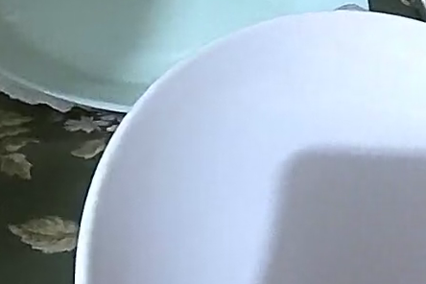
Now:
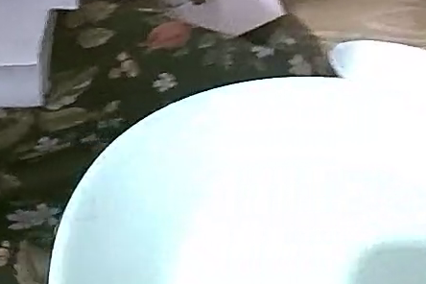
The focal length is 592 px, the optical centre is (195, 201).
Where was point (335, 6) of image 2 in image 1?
out of view
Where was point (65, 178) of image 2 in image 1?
out of view
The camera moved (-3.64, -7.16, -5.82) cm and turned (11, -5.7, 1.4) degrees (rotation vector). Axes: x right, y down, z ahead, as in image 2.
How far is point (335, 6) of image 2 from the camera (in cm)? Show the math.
In image 1: out of view, so can't triangulate
Depth ≈ 43.1 cm
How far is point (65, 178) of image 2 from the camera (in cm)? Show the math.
In image 1: out of view, so can't triangulate
Depth ≈ 33.6 cm
